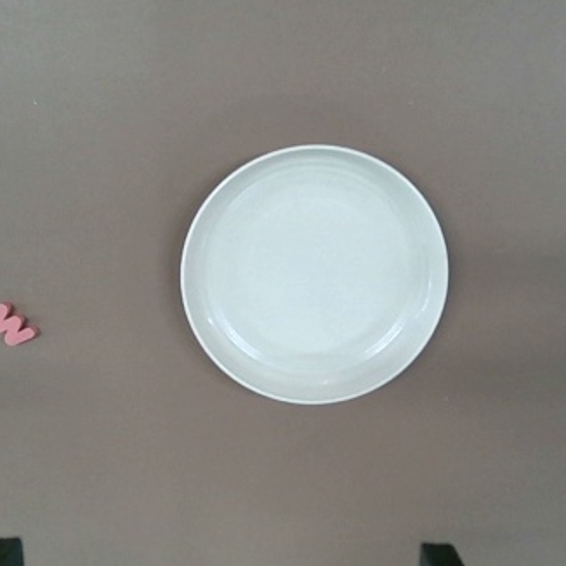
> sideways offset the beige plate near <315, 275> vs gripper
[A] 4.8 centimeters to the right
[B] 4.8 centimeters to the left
[A]
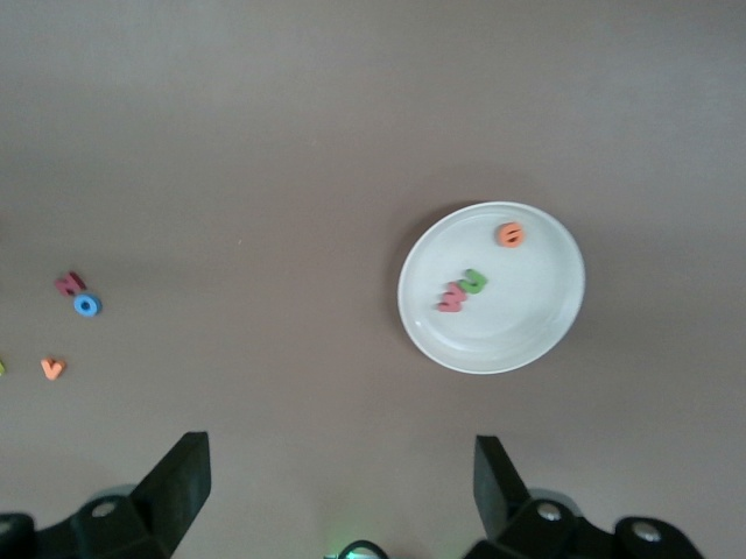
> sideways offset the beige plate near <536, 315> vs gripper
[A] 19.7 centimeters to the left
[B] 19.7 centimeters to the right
[B]
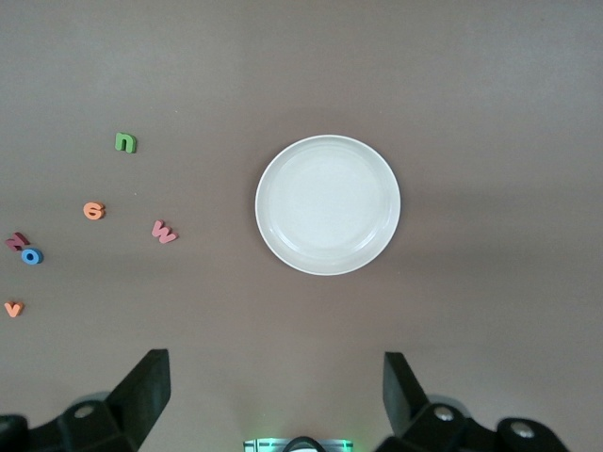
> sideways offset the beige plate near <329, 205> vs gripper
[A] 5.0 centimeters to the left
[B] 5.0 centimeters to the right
[B]
